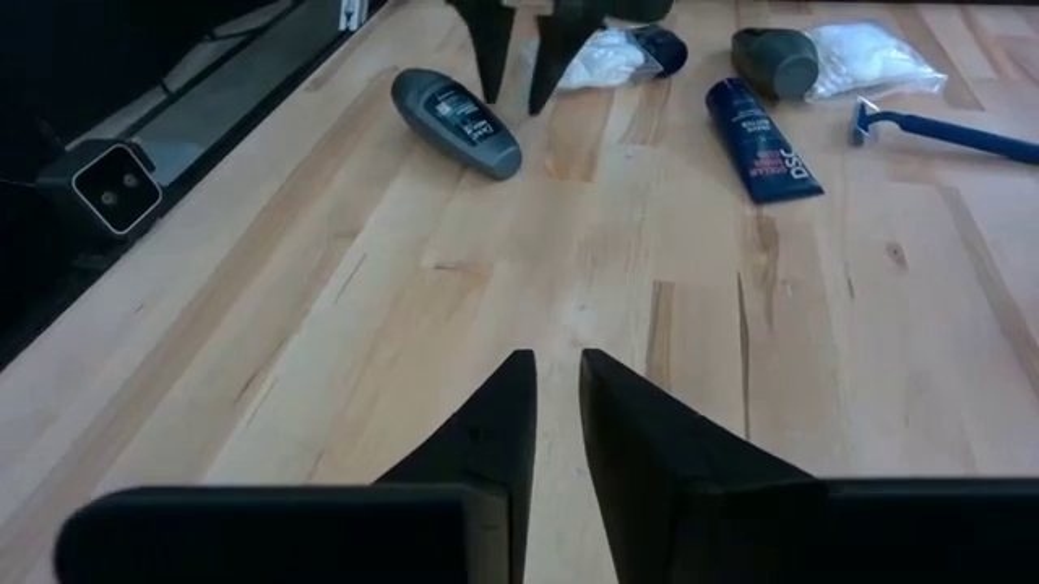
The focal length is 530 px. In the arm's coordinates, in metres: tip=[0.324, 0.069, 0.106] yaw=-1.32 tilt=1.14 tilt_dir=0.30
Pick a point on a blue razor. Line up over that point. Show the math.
Blue razor: pixel (1015, 148)
Going straight down, the gripper lands at: (579, 562)
Error right in the picture ≈ 0.292 m
Error up in the picture ≈ 0.231 m
Picture right, in the arm's axes = (cos(yaw), sin(yaw)) = (cos(-1.32), sin(-1.32)) = (0.248, -0.969)
Picture up, in the arm's axes = (-sin(yaw), cos(yaw)) = (0.969, 0.248)
Move = error right × picture right + error up × picture up = 0.292 × (0.248, -0.969) + 0.231 × (0.969, 0.248) = (0.296, -0.226) m
New position = tip + move = (0.324, 0.069) + (0.296, -0.226) = (0.620, -0.157) m
Distance to move = √(0.296² + (-0.226)²) = 0.372 m
Lined up before moving (within 0.02 m)? 0.372 ≥ 0.02, so no
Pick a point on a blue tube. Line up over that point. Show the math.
Blue tube: pixel (776, 177)
Going straight down, the gripper lands at: (579, 562)
Error right in the picture ≈ 0.139 m
Error up in the picture ≈ 0.213 m
Picture right, in the arm's axes = (cos(yaw), sin(yaw)) = (cos(-1.32), sin(-1.32)) = (0.248, -0.969)
Picture up, in the arm's axes = (-sin(yaw), cos(yaw)) = (0.969, 0.248)
Move = error right × picture right + error up × picture up = 0.139 × (0.248, -0.969) + 0.213 × (0.969, 0.248) = (0.241, -0.082) m
New position = tip + move = (0.324, 0.069) + (0.241, -0.082) = (0.565, -0.013) m
Distance to move = √(0.241² + (-0.082)²) = 0.255 m
Lined up before moving (within 0.02 m)? 0.255 ≥ 0.02, so no
